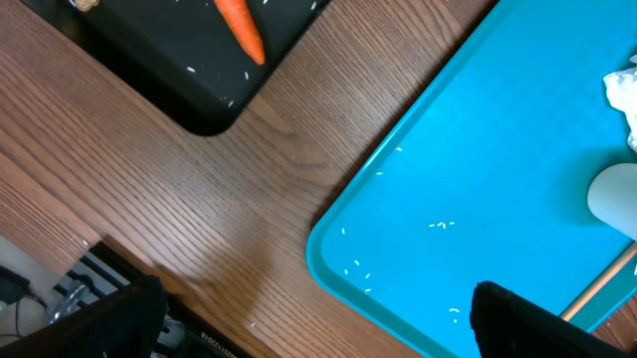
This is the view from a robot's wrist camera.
Camera-to-spot at (191, 224) range, in inches? Answer in a sentence.
The spot at (191, 224) appears at a camera distance of 12.0 inches.

More than 20 inches between the camera and the spot at (430, 238)? Return a boolean.
False

Report the depth value at the spot at (544, 109). (Unit: inches) Answer in a sentence.
The range from the camera to the spot at (544, 109) is 11.2 inches.

Would you say the spot at (547, 122) lies more than 5.6 inches from where the camera is? Return a boolean.
True

